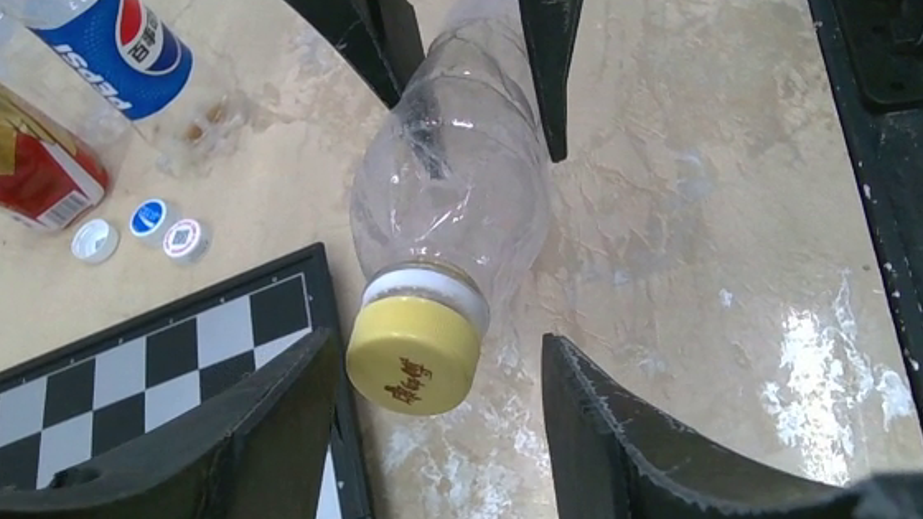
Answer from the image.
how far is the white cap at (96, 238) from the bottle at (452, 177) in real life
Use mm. about 389 mm
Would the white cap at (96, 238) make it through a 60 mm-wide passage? yes
